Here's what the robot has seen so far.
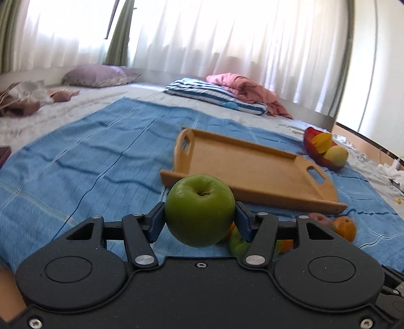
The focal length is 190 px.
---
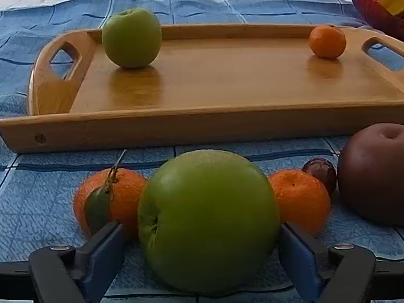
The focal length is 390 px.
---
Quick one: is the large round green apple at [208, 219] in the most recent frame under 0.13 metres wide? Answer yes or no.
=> yes
